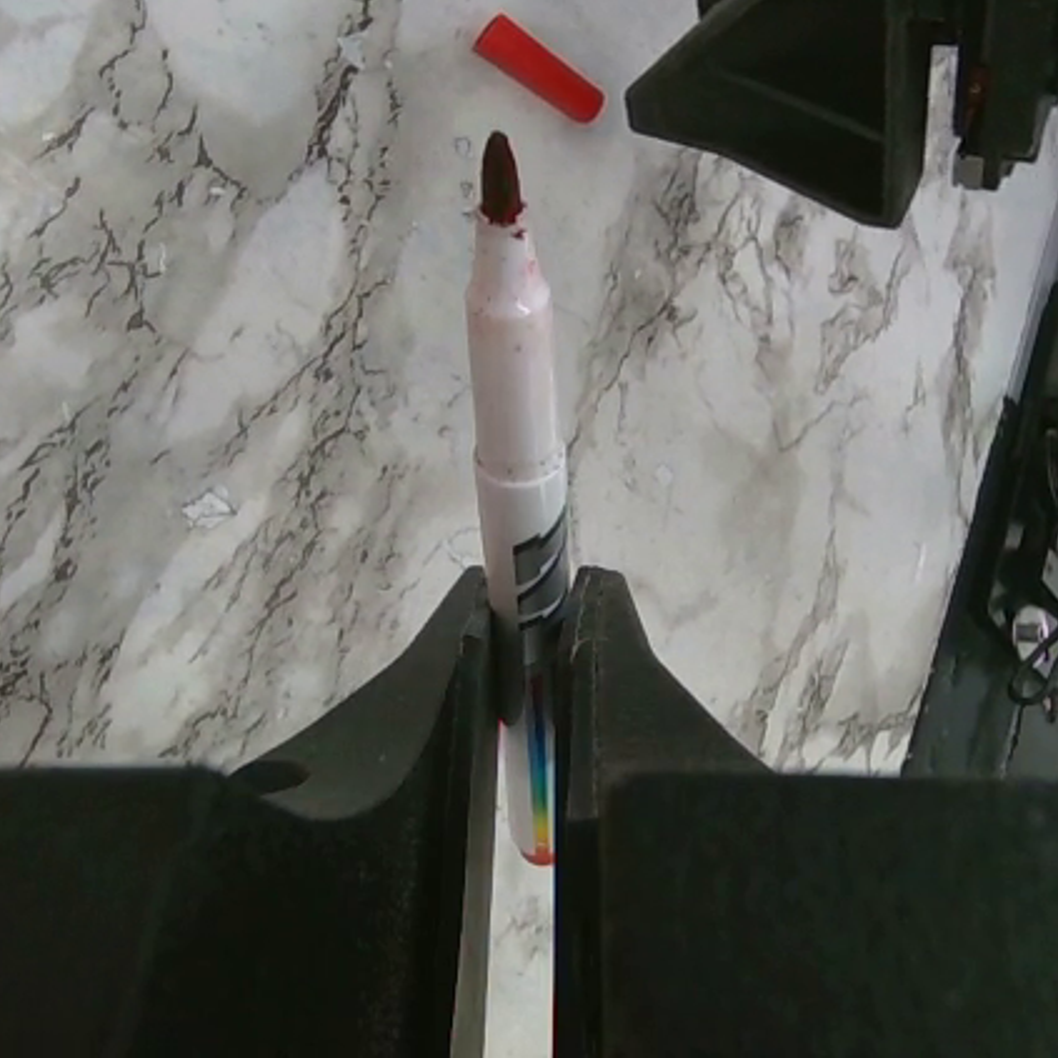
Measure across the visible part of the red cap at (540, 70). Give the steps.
Real span ≈ 4.1 cm
Endpoints: (486, 30), (598, 114)
Span in the image = √((598 − 486)² + (114 − 30)²) = 140 px
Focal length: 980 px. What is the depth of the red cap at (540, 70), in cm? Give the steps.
Distance = focal length × real span ÷ span in the image = 980 × 4.1 ÷ 140 = 28.7 cm
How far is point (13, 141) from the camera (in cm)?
19.7
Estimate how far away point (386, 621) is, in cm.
24.2
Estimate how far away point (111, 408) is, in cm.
20.5
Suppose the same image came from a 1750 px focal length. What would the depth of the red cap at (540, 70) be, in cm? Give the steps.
Distance = focal length × real span ÷ span in the image = 1750 × 4.1 ÷ 140 = 51.2 cm
